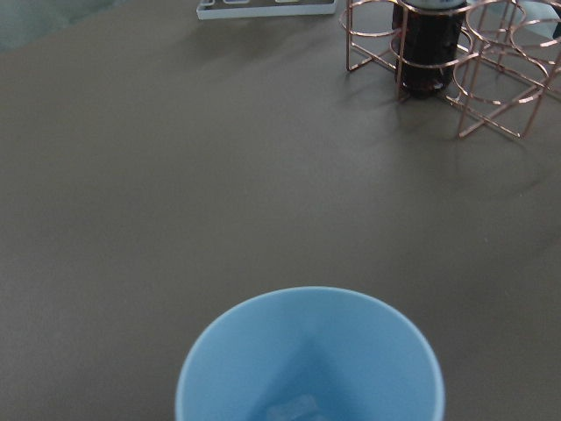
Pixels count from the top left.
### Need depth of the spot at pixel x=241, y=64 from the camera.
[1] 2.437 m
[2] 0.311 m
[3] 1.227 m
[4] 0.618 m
4

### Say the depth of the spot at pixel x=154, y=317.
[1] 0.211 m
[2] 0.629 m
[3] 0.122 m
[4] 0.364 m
4

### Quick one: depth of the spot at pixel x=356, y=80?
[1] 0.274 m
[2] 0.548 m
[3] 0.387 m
2

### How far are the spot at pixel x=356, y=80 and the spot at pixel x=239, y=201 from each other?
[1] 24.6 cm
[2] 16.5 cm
1

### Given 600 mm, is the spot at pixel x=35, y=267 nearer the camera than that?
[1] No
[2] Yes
2

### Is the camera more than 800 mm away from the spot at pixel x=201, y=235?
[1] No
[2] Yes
1

